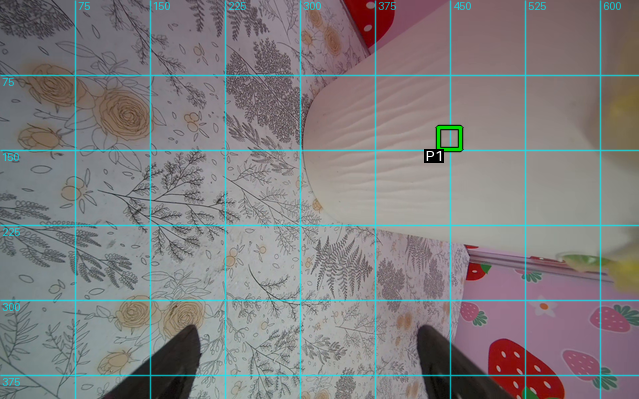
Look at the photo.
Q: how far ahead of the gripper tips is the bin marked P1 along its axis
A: About 11.1 centimetres along the axis.
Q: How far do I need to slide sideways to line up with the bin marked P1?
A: 10.8 centimetres right, approximately.
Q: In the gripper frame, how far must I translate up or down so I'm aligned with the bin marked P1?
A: It's 5.7 centimetres up.
